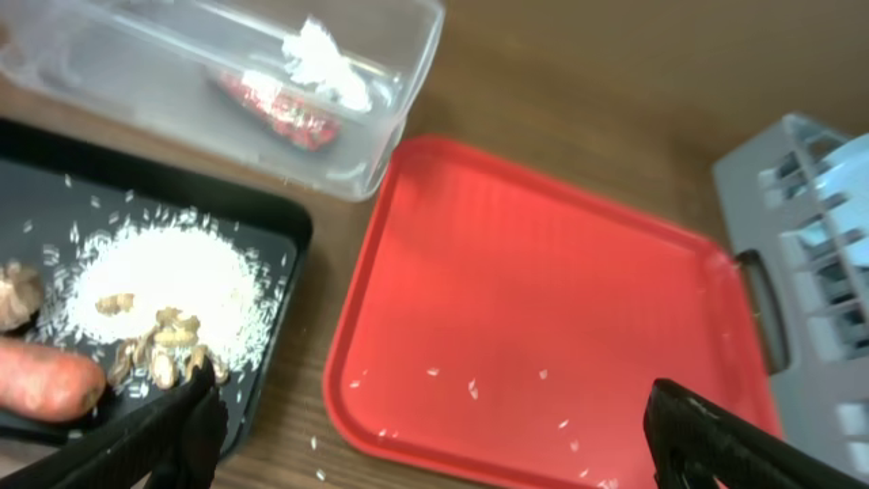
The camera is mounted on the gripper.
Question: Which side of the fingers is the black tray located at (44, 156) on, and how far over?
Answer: left 28.0 centimetres

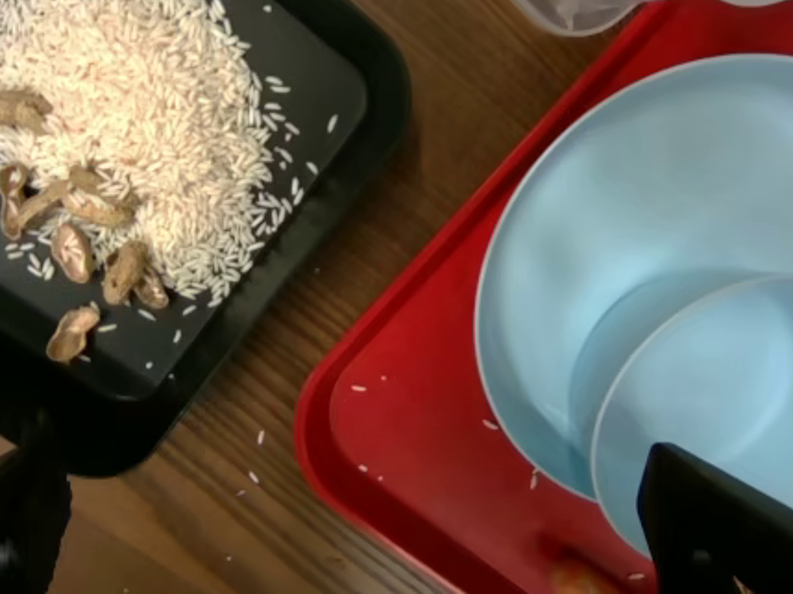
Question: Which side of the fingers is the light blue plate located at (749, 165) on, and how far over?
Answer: right 15.8 centimetres

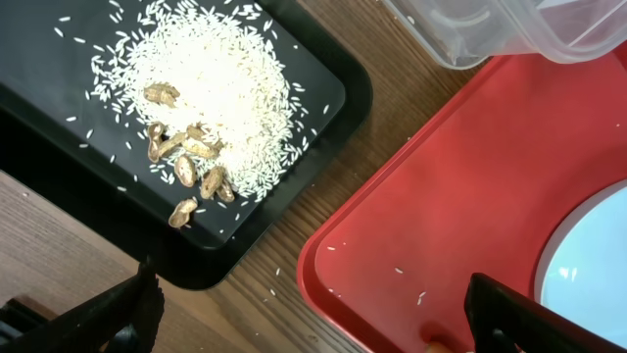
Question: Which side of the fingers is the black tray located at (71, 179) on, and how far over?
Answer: left 16.6 centimetres

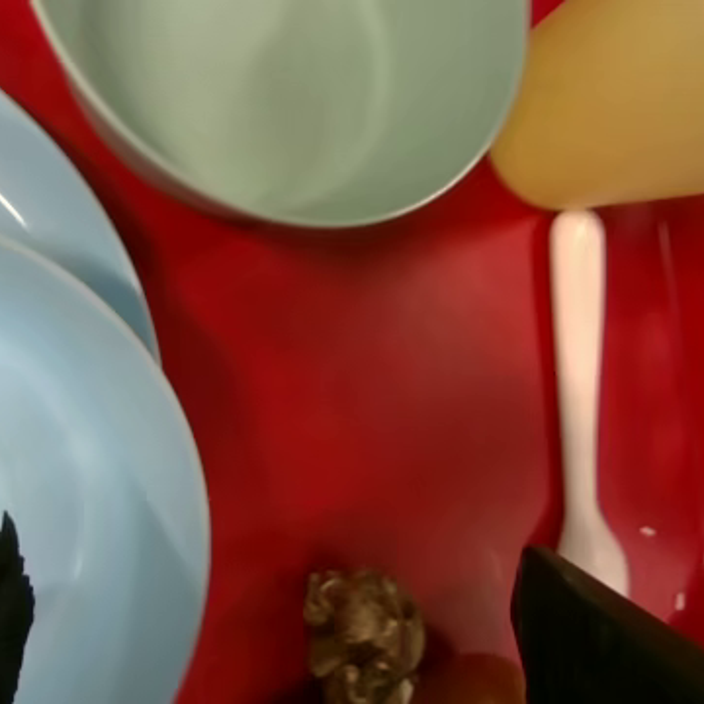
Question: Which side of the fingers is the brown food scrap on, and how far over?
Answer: right 2.4 centimetres

